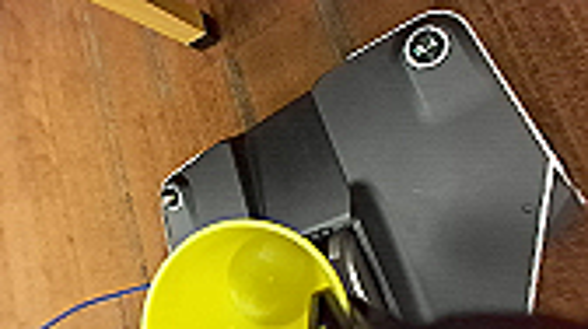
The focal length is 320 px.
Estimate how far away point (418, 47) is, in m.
0.438
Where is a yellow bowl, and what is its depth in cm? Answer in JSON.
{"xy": [236, 281], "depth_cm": 17.7}
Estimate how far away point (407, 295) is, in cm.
43.7
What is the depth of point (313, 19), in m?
0.836
